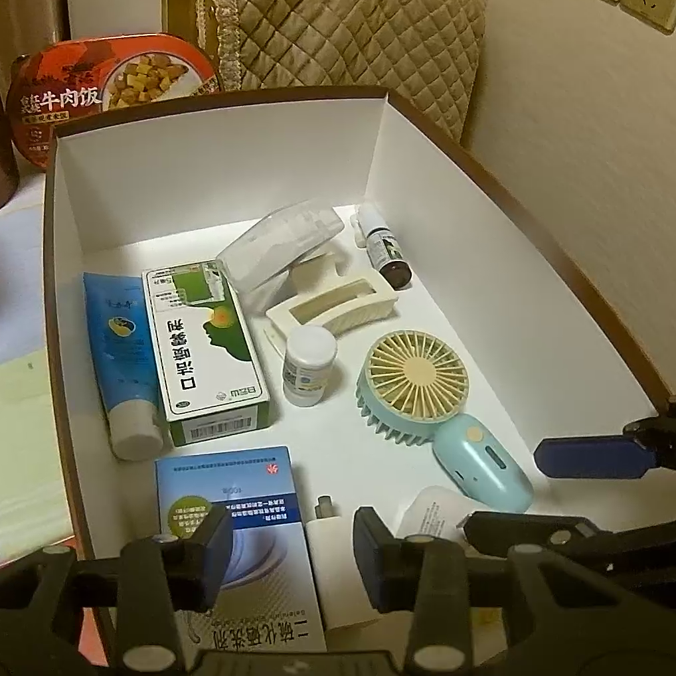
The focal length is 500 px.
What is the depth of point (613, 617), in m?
0.06
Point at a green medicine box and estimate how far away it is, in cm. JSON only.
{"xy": [206, 353], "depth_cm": 27.2}
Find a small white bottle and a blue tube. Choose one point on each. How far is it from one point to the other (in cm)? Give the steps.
Small white bottle: at (306, 367), depth ≈ 26.0 cm
Blue tube: at (117, 353), depth ≈ 27.4 cm
Gap across the image ≈ 10.9 cm
Depth gap = 27.4 - 26.0 = 1.4 cm
Distance = sqrt(gap across the image^2 + depth gap^2) = sqrt(10.9^2 + 1.4^2) = 11.0 cm
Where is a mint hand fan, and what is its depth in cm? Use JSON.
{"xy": [416, 380], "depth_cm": 27.2}
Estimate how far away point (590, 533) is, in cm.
13.1
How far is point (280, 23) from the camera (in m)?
0.43
